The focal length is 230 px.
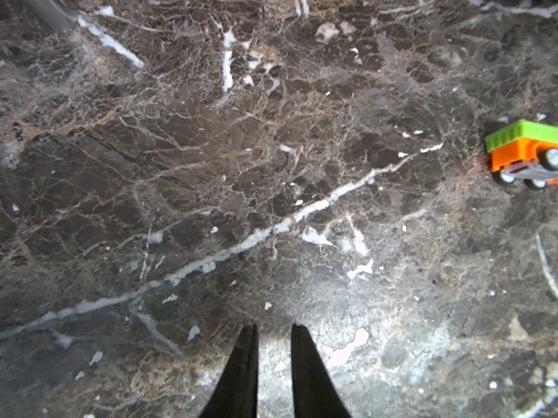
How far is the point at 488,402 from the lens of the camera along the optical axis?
153mm

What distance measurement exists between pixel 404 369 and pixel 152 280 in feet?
0.53

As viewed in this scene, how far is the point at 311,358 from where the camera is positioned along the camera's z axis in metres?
0.07

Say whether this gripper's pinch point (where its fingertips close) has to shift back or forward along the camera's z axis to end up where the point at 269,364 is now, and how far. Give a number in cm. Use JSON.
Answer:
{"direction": "forward", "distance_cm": 4.5}

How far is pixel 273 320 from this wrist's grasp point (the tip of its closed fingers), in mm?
49

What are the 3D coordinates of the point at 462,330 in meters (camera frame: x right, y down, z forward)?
(0.117, 0.073, 0.154)

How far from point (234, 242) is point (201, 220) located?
0.02 metres

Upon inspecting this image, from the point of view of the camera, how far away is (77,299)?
0.13 m

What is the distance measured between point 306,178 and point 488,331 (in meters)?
0.15

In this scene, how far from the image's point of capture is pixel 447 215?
0.520ft

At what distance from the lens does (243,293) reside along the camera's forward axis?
0.14m

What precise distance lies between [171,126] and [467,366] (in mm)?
234

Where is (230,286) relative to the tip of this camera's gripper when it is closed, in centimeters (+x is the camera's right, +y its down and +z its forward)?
(-2.8, -0.4, 4.6)

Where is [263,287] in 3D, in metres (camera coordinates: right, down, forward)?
(-0.010, 0.044, 0.144)

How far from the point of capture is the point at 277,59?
0.15 metres

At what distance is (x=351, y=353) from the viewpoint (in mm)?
146

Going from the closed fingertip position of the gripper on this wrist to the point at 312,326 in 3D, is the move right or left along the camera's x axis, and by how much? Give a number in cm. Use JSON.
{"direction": "right", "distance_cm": 2.2}

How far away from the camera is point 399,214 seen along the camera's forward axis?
15.5cm

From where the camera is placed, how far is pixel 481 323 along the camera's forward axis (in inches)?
6.13

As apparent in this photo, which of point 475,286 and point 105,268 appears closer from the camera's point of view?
point 105,268

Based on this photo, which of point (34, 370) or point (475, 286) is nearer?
point (34, 370)

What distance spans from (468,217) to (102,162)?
23.7cm

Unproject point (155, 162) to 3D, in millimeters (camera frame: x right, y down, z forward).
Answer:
(-76, -27, 143)

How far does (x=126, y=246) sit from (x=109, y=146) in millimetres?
58
